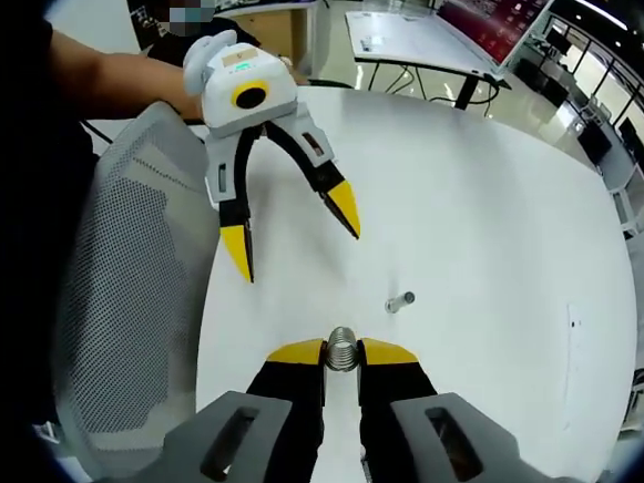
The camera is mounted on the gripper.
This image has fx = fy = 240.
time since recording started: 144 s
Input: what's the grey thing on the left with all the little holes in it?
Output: it looks like the mesh back of a chair.
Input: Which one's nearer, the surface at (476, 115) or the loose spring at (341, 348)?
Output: When the surface at (476, 115) and the loose spring at (341, 348) are compared by distance to the camera, the closer is the loose spring at (341, 348).
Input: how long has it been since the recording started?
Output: it's been 144 seconds since the recording started.
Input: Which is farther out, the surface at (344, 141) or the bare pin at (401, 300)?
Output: As for the surface at (344, 141) and the bare pin at (401, 300), the farther away is the surface at (344, 141).
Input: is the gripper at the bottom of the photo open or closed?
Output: closed around something
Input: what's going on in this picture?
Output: a gripper with yellow-tipped fingers is holding a metal spring over a white table, with a small metal pin on the table, another similar gripper on the far side and a grey mesh chair to the left.
